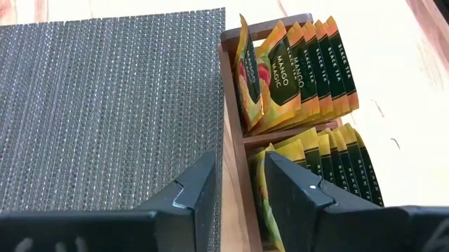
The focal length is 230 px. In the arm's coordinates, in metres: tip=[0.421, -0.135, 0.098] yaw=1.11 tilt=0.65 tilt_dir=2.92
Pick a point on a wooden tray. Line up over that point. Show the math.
Wooden tray: pixel (238, 150)
Where the gripper would land: (251, 172)
Gap right in the picture ≈ -0.009 m
Gap up in the picture ≈ 0.017 m
Picture right, in the arm's axes = (cos(yaw), sin(yaw)) = (cos(1.11), sin(1.11)) = (0.445, 0.896)
Picture up, in the arm's axes = (-sin(yaw), cos(yaw)) = (-0.896, 0.445)
Move = gap right · picture right + gap up · picture up = -0.009 · (0.445, 0.896) + 0.017 · (-0.896, 0.445) = (-0.019, 0.000) m
Goal = tip + move = (0.421, -0.135) + (-0.019, 0.000) = (0.402, -0.135) m
Distance to move = √((-0.019)² + 0.000²) = 0.019 m
Lined up before the move (within 0.02 m)? 0.019 < 0.02, so yes
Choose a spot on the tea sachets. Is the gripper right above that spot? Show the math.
Tea sachets: pixel (298, 70)
Where the gripper would land: (251, 172)
Gap right in the picture ≈ 0.035 m
Gap up in the picture ≈ 0.065 m
Picture right, in the arm's axes = (cos(yaw), sin(yaw)) = (cos(1.11), sin(1.11)) = (0.445, 0.896)
Picture up, in the arm's axes = (-sin(yaw), cos(yaw)) = (-0.896, 0.445)
Move = gap right · picture right + gap up · picture up = 0.035 · (0.445, 0.896) + 0.065 · (-0.896, 0.445) = (-0.043, 0.060) m
Goal = tip + move = (0.421, -0.135) + (-0.043, 0.060) = (0.378, -0.075) m
Distance to move = √((-0.043)² + 0.060²) = 0.074 m
Lined up (within 0.02 m)? 0.074 ≥ 0.02, so no
